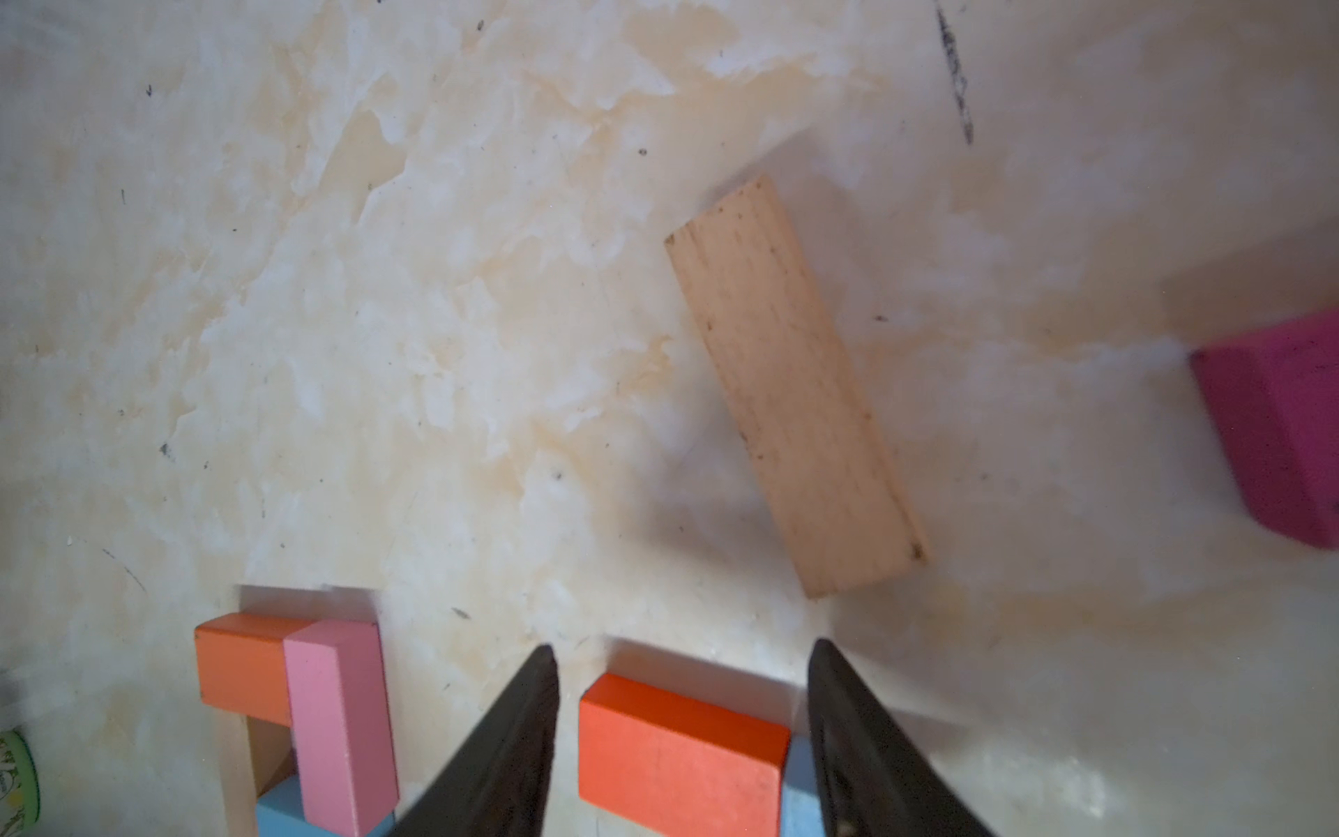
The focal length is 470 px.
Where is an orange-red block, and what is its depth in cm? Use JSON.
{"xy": [681, 746], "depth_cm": 10.6}
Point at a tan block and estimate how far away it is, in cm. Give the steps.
Location: (790, 390)
Opposite edges: (732, 415), (853, 366)
Size in the image = √((853 − 732)² + (415 − 366)²) = 131 px
Actual size ≈ 2.5 cm
Distance = focal length × actual size ÷ size in the image = 470 × 2.5 ÷ 131 = 9.0 cm
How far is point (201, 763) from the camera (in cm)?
21.7
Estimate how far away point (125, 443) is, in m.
0.229
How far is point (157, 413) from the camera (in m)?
0.215
